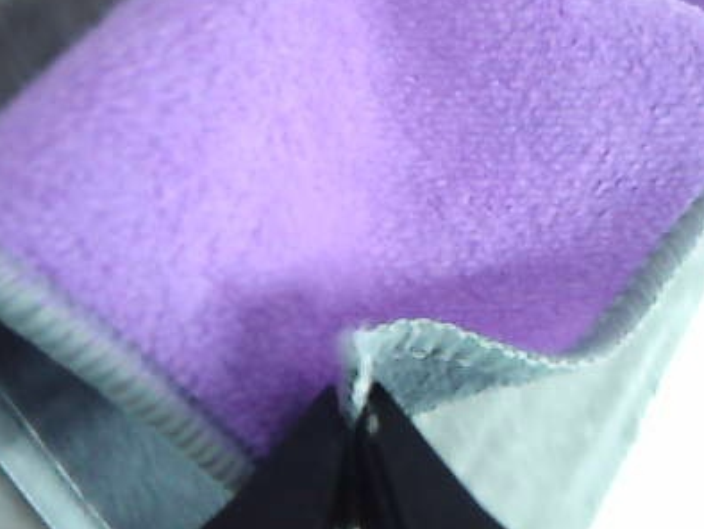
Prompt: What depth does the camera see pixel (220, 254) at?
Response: Approximately 12.6 cm.

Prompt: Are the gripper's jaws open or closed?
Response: Closed on the cloth

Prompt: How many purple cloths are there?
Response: One

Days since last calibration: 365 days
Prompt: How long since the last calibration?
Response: It has been 365 days since the last calibration.

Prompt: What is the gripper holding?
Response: The gripper is pinching the corner of a purple cloth with a pale grey-green edge.

